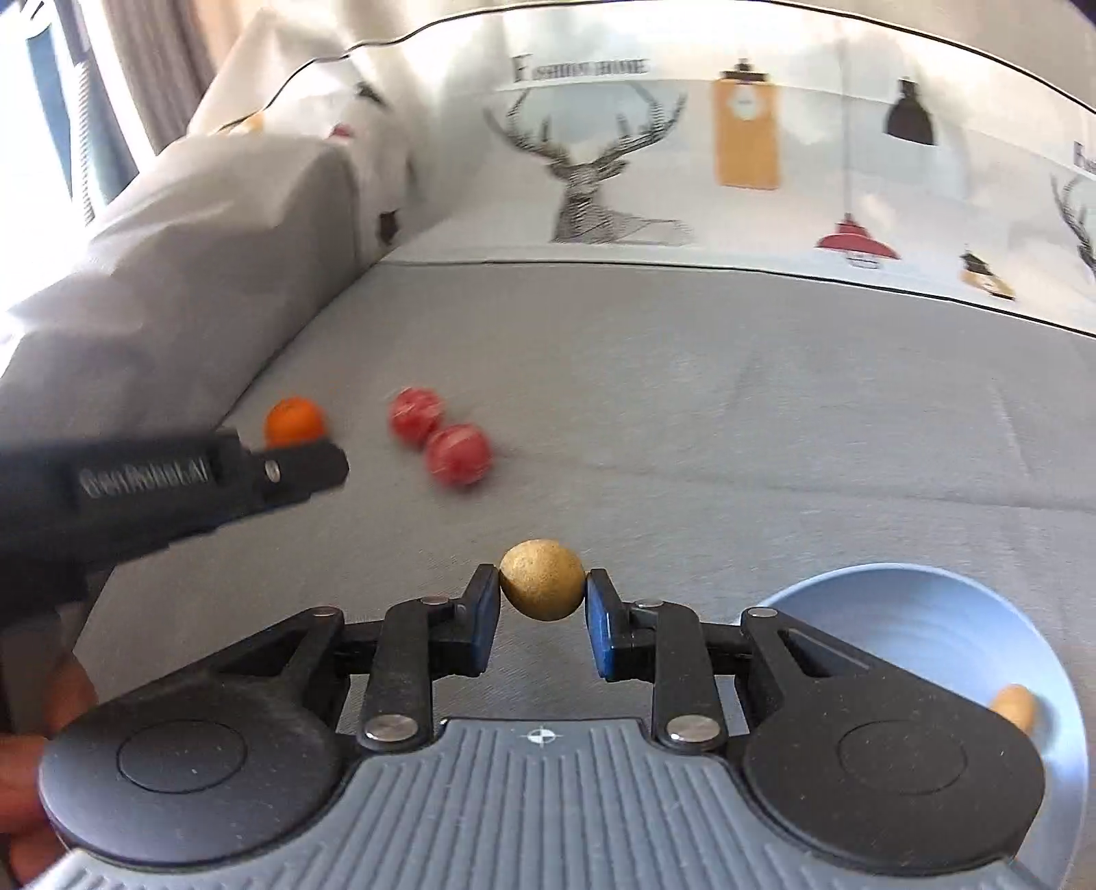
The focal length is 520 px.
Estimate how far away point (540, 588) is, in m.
0.129
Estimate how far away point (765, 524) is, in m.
0.224
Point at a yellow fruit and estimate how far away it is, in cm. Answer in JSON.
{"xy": [542, 573], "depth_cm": 13.1}
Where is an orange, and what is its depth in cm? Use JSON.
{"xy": [294, 422], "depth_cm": 27.8}
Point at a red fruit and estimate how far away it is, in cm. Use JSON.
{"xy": [458, 452], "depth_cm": 24.9}
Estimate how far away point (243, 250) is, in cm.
28.0
